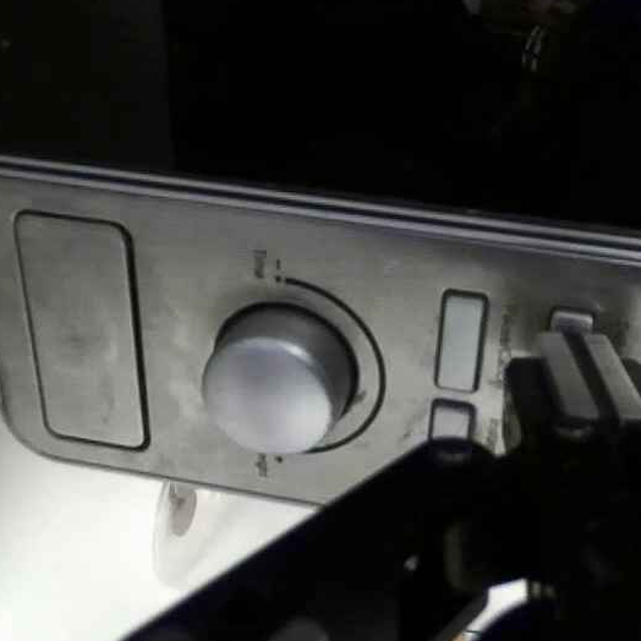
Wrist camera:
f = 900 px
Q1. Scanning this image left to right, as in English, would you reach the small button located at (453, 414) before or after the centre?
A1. After.

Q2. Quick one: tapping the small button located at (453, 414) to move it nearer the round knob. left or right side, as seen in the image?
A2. Right.

